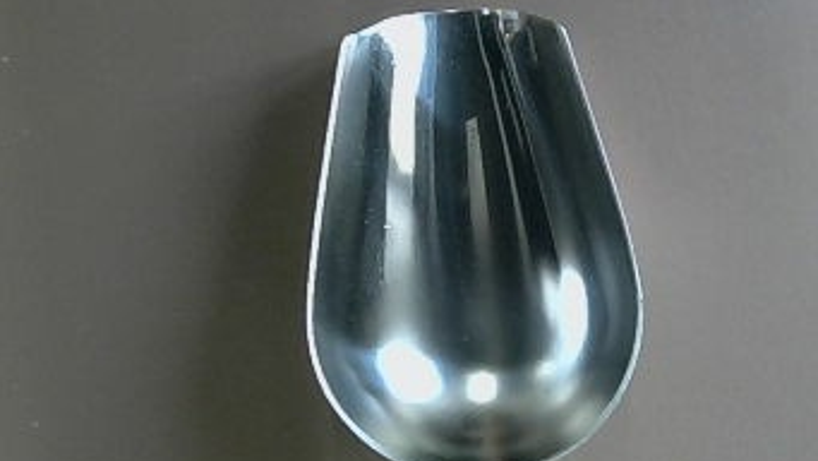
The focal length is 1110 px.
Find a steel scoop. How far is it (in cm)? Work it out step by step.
Pixel: (468, 253)
Edge pixels: (332, 405), (615, 405)
Size in pixels = 615 - 332 = 283 px
Actual size ≈ 8.1 cm
Depth = focal length · actual size / size in pixels = 1110 · 8.1 / 283 = 31.8 cm
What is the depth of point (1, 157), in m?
0.36
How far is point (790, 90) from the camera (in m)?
0.36
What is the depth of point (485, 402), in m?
0.32
